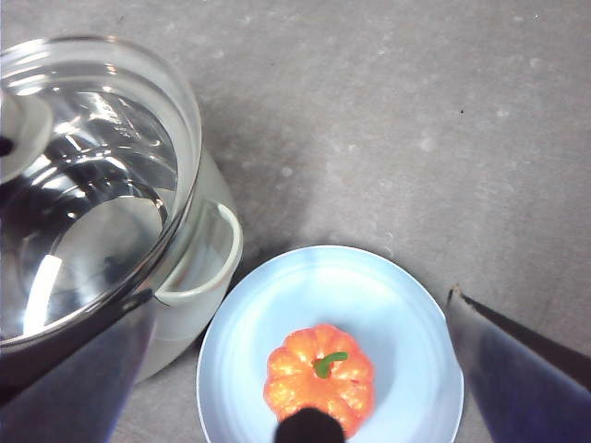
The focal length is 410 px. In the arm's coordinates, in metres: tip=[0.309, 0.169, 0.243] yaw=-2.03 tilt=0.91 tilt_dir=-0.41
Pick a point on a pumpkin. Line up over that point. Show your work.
Pumpkin: at (319, 380)
Where the gripper would land: (315, 387)
Offset right in the image: about 0.002 m
Offset up in the image: about 0.004 m
Image right, in the arm's axes = (cos(yaw), sin(yaw)) = (cos(-2.03), sin(-2.03)) = (-0.443, -0.896)
Image up, in the arm's axes = (-sin(yaw), cos(yaw)) = (0.896, -0.443)
Move = offset right * image right + offset up * image up = 0.002 * (-0.443, -0.896) + 0.004 * (0.896, -0.443) = (0.003, -0.004) m
Goal = tip + move = (0.309, 0.169) + (0.003, -0.004) = (0.312, 0.165) m
Distance to move = sqrt(0.003^2 + (-0.004)^2) = 0.005 m
Already lined up (within 0.02 m)? 0.005 < 0.02, so yes
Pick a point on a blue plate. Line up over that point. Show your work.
Blue plate: at (406, 323)
Where the gripper would land: (315, 387)
Offset right in the image: about 0.074 m
Offset up in the image: about 0.057 m
Image right, in the arm's axes = (cos(yaw), sin(yaw)) = (cos(-2.03), sin(-2.03)) = (-0.443, -0.896)
Image up, in the arm's axes = (-sin(yaw), cos(yaw)) = (0.896, -0.443)
Move = offset right * image right + offset up * image up = 0.074 * (-0.443, -0.896) + 0.057 * (0.896, -0.443) = (0.018, -0.092) m
Goal = tip + move = (0.309, 0.169) + (0.018, -0.092) = (0.327, 0.077) m
Distance to move = sqrt(0.018^2 + (-0.092)^2) = 0.094 m
Already lined up (within 0.02 m)? 0.094 >= 0.02, so no
